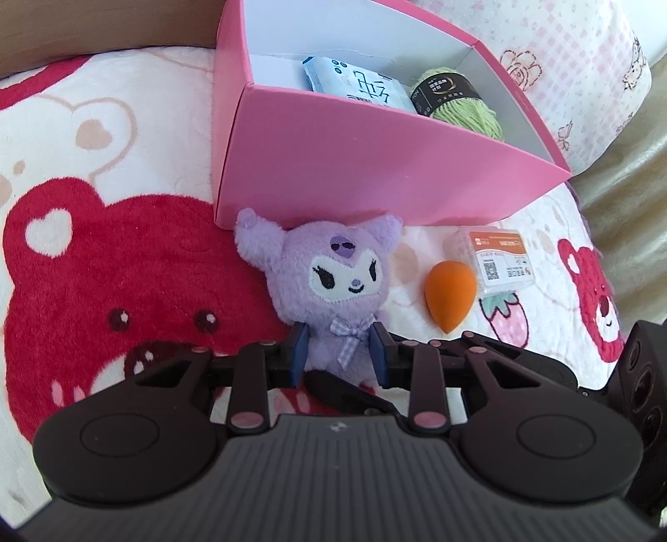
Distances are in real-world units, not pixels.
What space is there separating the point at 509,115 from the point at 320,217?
0.800 feet

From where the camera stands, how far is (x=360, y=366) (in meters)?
0.153

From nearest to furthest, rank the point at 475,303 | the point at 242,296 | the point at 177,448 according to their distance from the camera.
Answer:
the point at 177,448, the point at 242,296, the point at 475,303

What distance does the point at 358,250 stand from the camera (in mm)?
167

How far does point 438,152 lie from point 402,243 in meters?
0.101

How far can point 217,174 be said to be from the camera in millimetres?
146

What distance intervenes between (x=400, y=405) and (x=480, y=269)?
0.121 m

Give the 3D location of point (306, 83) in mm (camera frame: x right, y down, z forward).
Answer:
(-29, -166, 264)

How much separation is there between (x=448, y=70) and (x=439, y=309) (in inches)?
9.88

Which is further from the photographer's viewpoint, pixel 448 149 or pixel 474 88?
pixel 474 88

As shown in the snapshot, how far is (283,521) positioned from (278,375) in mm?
65

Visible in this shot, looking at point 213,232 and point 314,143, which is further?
point 213,232

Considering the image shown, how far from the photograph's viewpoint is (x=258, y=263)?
0.160m

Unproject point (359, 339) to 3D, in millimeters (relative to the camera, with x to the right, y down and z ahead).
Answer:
(12, 41, 152)

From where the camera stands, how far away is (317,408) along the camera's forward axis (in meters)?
0.162

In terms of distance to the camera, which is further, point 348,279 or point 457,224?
point 457,224

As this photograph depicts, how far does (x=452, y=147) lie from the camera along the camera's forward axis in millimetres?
149

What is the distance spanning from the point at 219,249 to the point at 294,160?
0.250ft

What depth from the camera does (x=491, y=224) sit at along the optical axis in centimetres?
30.3

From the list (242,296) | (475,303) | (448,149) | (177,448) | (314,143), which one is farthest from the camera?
(475,303)

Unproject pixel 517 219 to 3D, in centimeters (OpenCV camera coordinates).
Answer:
(22.0, -4.6, 33.0)

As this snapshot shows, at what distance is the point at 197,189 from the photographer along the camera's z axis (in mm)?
183

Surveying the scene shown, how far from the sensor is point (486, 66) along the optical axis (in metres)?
0.281
